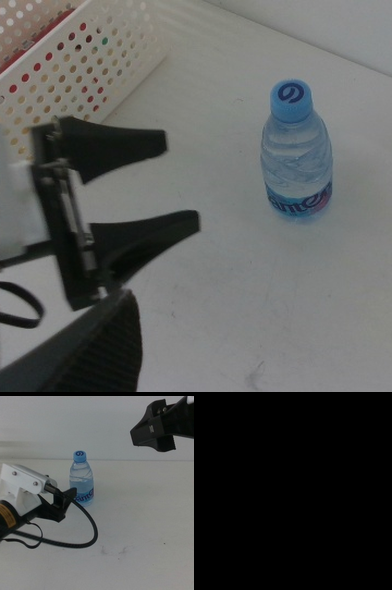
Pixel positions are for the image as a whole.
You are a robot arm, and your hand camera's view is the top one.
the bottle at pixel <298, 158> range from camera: 40.7 cm
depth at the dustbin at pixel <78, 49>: 50.4 cm
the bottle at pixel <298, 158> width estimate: 6.1 cm
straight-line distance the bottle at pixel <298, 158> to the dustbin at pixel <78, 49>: 26.4 cm
